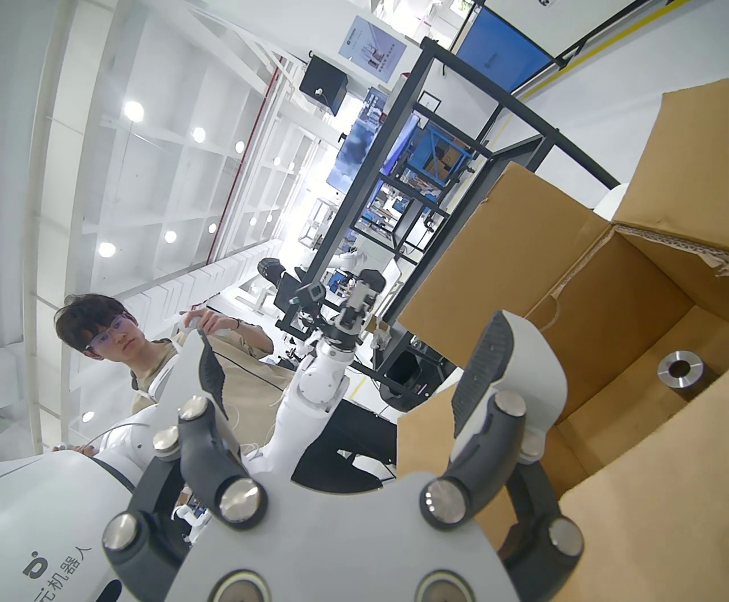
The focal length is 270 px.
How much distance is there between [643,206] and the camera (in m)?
0.22

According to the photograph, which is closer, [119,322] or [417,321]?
[417,321]

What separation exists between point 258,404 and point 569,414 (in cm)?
77.1

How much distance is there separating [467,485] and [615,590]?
0.572 ft

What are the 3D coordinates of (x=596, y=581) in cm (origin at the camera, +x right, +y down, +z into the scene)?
(13.8, 15.4, 13.8)

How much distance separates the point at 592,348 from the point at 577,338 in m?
0.02

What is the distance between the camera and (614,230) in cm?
25.7

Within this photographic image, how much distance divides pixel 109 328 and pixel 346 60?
3.92 metres

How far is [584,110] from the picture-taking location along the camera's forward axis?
1787 millimetres

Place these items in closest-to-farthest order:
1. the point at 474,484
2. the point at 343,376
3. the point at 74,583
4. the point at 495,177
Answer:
the point at 474,484 < the point at 74,583 < the point at 343,376 < the point at 495,177

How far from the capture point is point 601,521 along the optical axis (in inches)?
5.97

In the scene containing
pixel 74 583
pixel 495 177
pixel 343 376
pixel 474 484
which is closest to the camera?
pixel 474 484

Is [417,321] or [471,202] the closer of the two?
[417,321]

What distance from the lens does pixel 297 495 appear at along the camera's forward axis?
6.0cm

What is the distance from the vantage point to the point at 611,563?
0.447 feet

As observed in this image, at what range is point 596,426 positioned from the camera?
325 millimetres

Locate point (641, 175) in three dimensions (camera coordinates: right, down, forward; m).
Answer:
(0.270, -0.124, 0.230)

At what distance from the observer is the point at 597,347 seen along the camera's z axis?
301 mm

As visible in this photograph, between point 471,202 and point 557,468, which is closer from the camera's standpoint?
point 557,468

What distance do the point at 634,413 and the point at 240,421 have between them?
0.84 meters

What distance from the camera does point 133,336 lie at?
2.773 feet

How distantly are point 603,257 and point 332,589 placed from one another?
1.159 feet

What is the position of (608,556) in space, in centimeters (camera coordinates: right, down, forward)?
(14.5, 14.0, 13.9)
